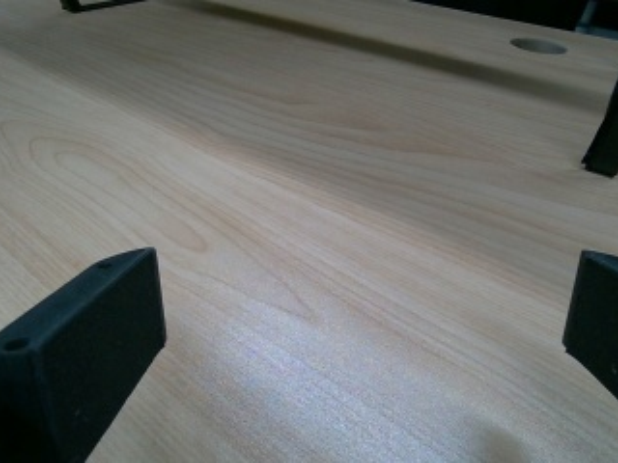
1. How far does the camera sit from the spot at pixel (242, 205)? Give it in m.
0.234 m.
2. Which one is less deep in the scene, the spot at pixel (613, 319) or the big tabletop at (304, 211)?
The spot at pixel (613, 319).
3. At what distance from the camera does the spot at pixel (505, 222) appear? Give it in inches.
8.9 in.
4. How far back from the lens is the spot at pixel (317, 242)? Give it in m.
0.211 m.
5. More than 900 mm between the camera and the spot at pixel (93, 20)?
No.
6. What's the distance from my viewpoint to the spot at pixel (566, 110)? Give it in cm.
34.9 cm.
